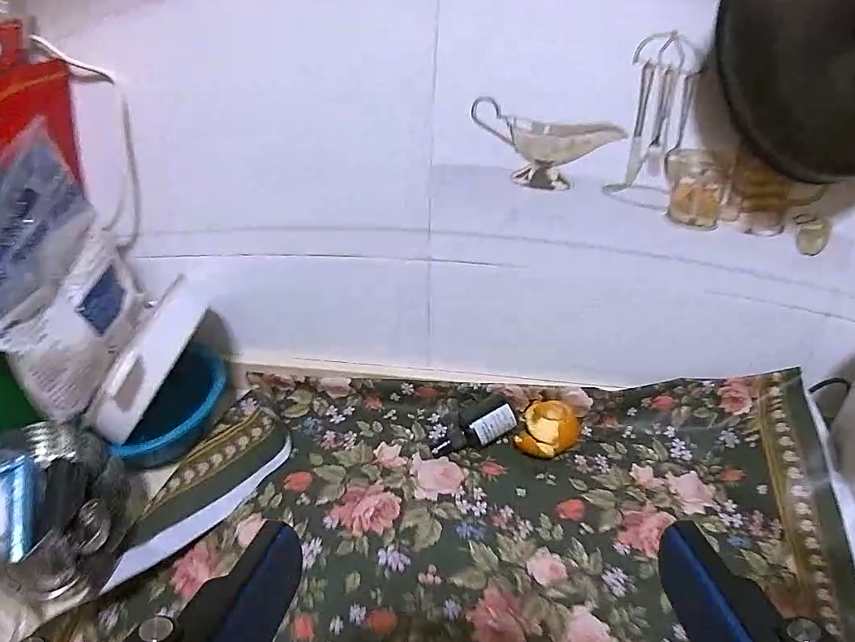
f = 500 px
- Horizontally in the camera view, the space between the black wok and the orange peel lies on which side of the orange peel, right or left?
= right
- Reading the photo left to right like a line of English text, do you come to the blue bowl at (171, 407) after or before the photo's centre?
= before
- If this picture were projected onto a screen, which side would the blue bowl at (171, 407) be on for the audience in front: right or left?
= left
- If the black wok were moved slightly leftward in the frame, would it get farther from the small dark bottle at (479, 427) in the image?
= no
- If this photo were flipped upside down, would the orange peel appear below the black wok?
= no
